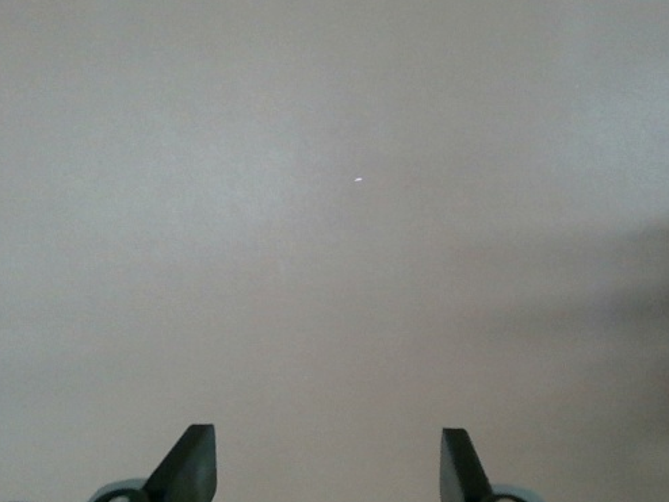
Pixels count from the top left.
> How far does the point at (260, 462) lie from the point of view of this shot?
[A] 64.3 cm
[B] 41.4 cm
[A] 64.3 cm
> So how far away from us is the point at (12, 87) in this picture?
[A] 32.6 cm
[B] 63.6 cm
[B] 63.6 cm
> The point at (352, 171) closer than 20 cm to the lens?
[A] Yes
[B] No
[B] No
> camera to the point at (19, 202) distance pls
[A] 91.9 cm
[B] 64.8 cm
[B] 64.8 cm
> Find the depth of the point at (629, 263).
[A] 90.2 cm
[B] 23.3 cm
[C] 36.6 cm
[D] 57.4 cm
[D] 57.4 cm
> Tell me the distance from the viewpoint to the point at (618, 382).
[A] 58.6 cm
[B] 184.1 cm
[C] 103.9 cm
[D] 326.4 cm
[A] 58.6 cm
